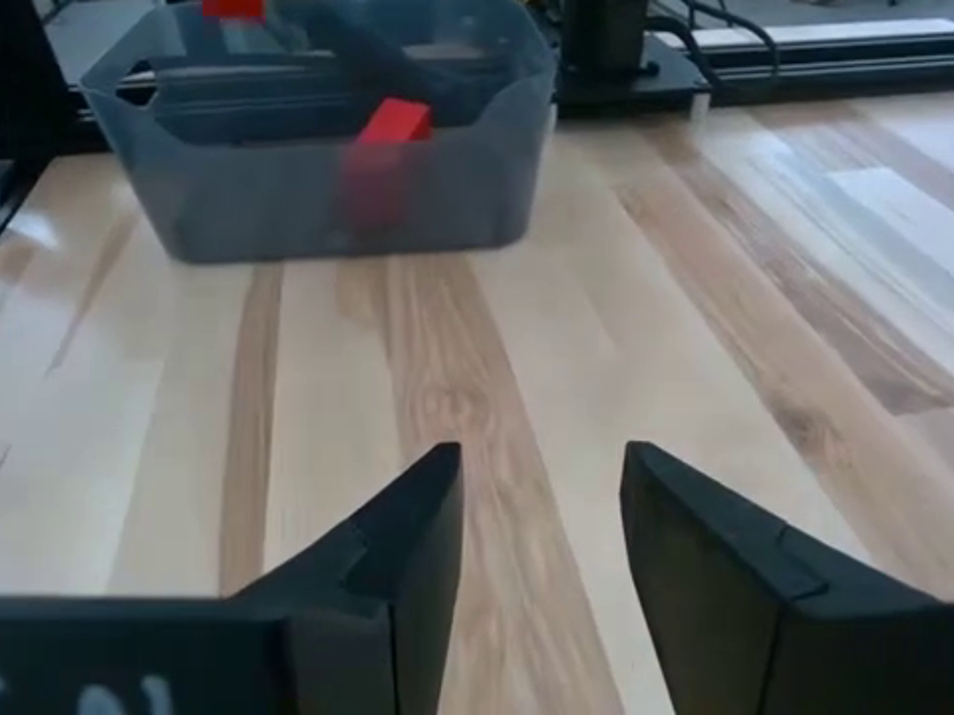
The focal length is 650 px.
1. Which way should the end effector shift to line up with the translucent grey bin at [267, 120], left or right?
Left.
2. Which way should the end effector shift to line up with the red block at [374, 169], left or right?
Left.
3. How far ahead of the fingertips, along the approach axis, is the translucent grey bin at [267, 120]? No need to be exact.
32cm.
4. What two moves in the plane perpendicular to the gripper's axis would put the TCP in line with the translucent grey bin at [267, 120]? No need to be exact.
Left: 14cm, up: 6cm.
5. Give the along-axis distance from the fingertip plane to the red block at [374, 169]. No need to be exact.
19cm.
